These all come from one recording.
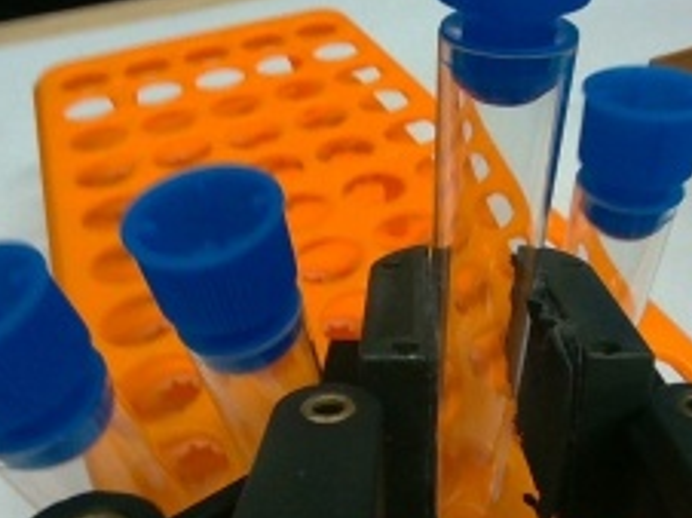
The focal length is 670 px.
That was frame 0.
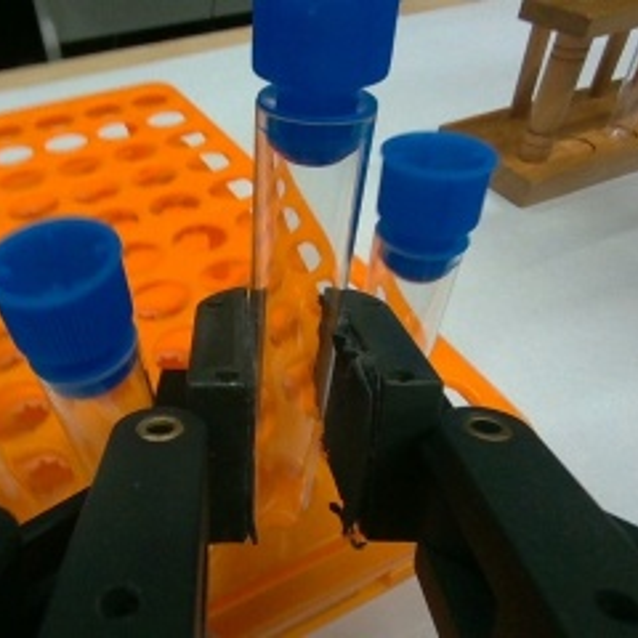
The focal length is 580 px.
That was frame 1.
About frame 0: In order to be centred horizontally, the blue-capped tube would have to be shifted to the left.
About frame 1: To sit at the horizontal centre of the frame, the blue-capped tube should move left.
